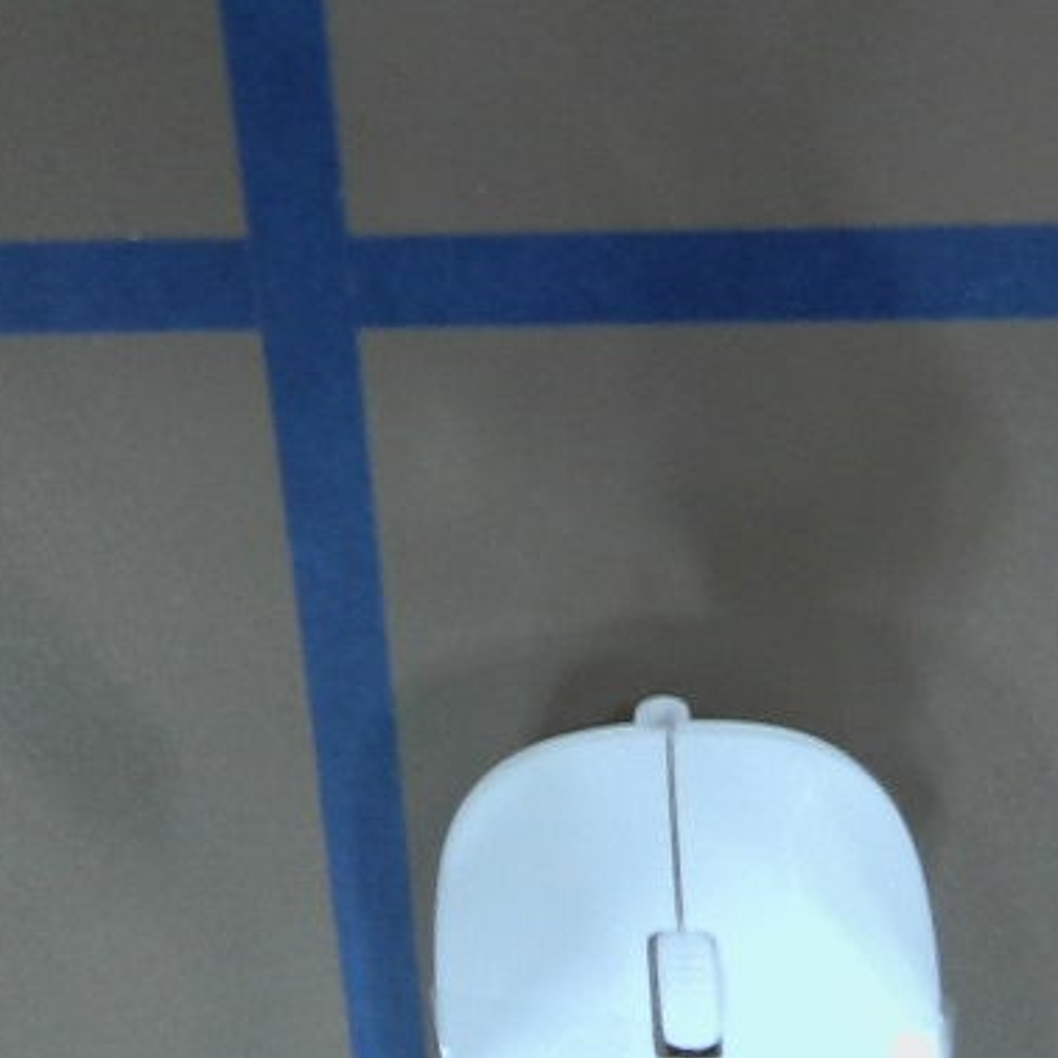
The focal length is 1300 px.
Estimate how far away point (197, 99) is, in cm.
12.3
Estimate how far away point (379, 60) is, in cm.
12.1
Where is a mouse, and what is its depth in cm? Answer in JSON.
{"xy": [684, 905], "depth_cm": 13.7}
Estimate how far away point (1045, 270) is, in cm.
12.8
